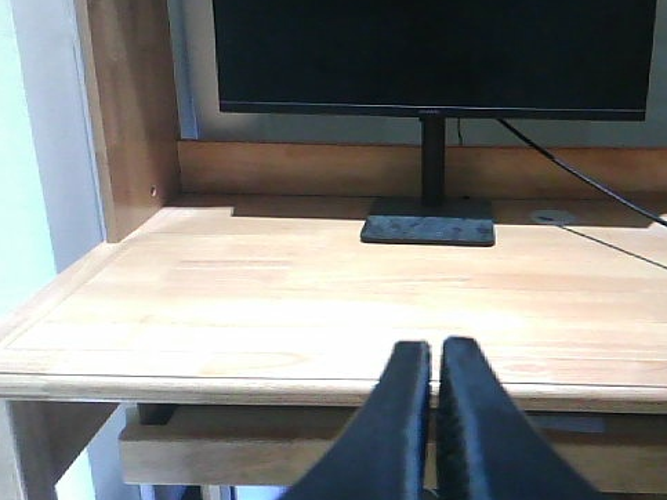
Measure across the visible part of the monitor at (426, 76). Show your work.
True span ≈ 53.3 cm
Endpoints: (217, 76), (648, 76)
Span in pixels = 648 - 217 = 431 px
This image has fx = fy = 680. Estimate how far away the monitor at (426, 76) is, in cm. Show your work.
Depth = focal length × true span / span in pixels = 680 × 53.3 / 431 = 84.1 cm
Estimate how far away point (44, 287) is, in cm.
71.7
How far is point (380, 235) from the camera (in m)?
0.872
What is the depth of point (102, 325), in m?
0.640
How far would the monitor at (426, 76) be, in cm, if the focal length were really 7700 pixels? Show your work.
Depth = focal length × true span / span in pixels = 7700 × 53.3 / 431 = 952.2 cm
